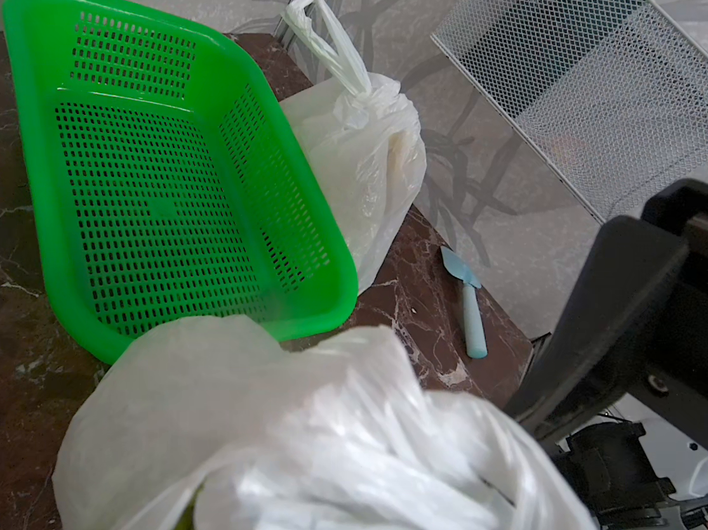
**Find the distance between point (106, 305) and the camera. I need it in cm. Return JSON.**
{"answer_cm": 34.2}

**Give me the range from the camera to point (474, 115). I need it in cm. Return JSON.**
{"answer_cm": 76.0}

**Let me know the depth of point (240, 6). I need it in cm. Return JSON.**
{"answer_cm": 72.5}

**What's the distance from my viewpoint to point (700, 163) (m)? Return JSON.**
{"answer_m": 0.616}

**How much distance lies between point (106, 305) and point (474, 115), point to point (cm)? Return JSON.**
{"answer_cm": 64.4}

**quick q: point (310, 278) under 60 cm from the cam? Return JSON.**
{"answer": true}

